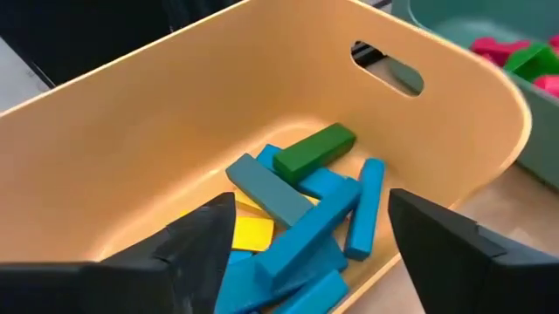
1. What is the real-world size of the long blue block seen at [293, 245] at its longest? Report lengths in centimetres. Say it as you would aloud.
Ten centimetres
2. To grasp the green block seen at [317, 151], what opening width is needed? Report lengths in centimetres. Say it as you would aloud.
Three centimetres
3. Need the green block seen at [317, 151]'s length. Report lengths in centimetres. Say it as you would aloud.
Seven centimetres
